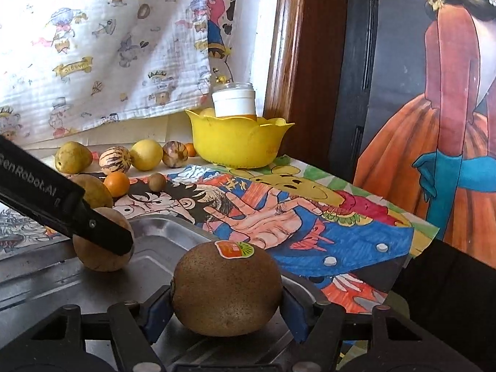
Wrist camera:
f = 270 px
* **breadth of the brown kiwi at [223, 297]:** 5 centimeters
* **real length of the yellow bowl at [235, 142]:** 17 centimeters
* **depth at the brown kiwi at [223, 297]:** 12 centimeters
* **foreground pick, the yellow bowl at [235, 142] vs the metal tray at [4, 308]:** the metal tray
